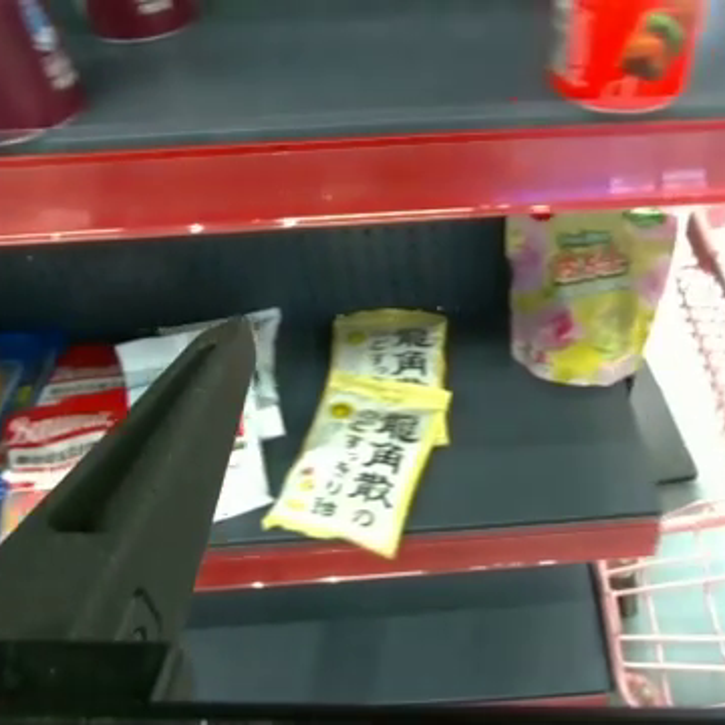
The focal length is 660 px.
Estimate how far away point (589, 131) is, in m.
0.306
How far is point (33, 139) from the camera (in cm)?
30.9
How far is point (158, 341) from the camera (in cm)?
71.3
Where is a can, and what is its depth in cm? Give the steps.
Position in the image: (625, 39)
Endpoints: (552, 56), (691, 56)
Span in pixels = 691 - 552 = 139 px
Physical span ≈ 6.3 cm
Depth = focal length · physical span / span in pixels = 660 · 6.3 / 139 = 29.9 cm
